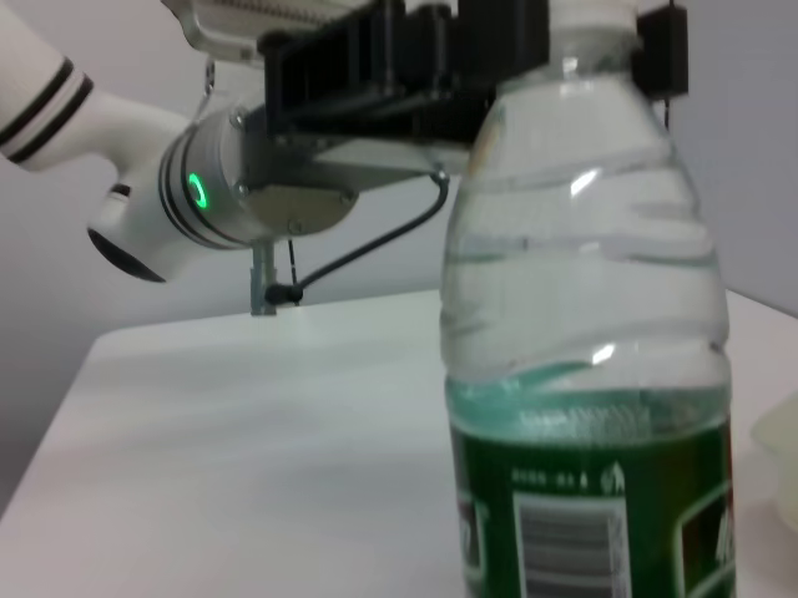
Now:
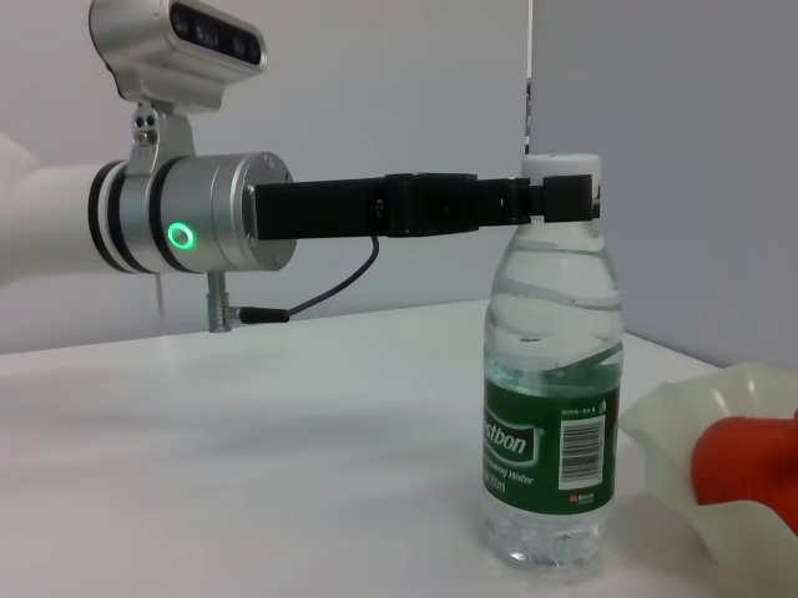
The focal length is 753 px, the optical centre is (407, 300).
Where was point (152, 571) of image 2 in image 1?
[294, 556]
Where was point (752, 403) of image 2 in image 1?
out of view
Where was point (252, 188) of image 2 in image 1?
moved
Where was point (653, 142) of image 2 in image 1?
out of view
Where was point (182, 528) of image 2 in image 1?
[320, 513]
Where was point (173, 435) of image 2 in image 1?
[312, 414]
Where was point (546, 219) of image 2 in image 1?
moved
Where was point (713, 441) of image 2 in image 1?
out of view
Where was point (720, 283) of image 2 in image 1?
out of view
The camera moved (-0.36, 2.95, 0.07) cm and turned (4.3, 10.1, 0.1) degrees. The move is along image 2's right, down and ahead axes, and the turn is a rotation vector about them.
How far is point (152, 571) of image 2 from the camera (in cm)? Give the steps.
In image 1: (294, 556)
Lens distortion: small
With the camera's turn undone = (294, 556) rotated by (-4.3, -10.1, -0.1) degrees = (148, 634)
Disparity in y = 634 − 571 = 63 px
Pixels from centre = 634 − 300 = 334 px
Depth = (focal length × move down − pixels from centre × move ahead) ÷ disparity = (753 × 2.95 − 334 × 0.07) ÷ 63 = (2221.35 − 23.38) ÷ 63 = 2197.97 ÷ 63 = 34.9 cm
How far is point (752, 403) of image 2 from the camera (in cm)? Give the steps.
In image 1: out of view, so can't triangulate
Depth by eye ≈ 42.7 cm
